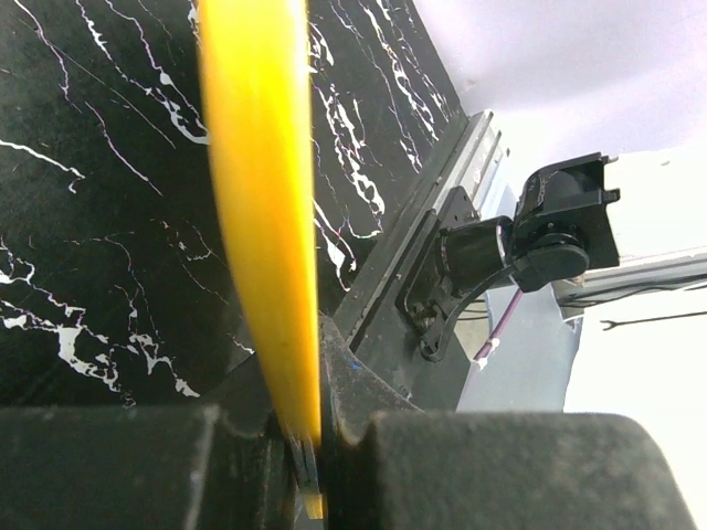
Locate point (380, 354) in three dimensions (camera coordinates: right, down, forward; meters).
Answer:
(0.019, 0.066, 0.355)

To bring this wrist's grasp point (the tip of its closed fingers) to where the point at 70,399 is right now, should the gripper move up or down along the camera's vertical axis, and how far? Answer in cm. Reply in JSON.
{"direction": "down", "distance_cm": 3.5}

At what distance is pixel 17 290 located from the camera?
0.175 m

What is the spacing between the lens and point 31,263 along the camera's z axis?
0.592 ft

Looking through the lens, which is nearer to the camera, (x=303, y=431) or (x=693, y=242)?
(x=303, y=431)

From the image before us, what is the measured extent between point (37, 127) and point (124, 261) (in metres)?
0.067

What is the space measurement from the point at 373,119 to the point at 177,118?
20.7 cm

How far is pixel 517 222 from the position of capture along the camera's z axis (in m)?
0.378

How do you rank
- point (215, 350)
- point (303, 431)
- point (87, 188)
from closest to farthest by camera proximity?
point (303, 431)
point (87, 188)
point (215, 350)

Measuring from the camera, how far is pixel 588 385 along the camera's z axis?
2.431 ft

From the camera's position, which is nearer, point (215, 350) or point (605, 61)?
point (215, 350)

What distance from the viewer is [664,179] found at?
1.085ft

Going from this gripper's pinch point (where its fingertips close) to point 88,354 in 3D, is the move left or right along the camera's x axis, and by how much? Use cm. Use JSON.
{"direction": "left", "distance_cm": 9.6}

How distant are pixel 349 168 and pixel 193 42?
0.480ft

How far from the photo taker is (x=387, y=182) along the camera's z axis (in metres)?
0.416

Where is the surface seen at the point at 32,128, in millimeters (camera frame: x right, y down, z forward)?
(-137, -58, 192)

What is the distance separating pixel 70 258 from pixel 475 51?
1.832 ft

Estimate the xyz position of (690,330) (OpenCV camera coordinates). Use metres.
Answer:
(1.708, 0.335, 2.544)

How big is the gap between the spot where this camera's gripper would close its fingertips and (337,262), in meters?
0.190

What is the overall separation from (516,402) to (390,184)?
283mm

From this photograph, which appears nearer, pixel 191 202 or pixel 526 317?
pixel 191 202

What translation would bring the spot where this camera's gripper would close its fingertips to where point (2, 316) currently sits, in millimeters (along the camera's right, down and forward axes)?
(-118, 0, 20)

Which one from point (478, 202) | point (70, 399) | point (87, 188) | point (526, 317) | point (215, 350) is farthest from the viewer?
point (526, 317)

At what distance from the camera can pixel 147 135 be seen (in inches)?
9.28

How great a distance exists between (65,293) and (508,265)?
1.043ft

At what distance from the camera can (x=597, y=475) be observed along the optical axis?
0.032 meters

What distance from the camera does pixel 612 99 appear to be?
0.599m
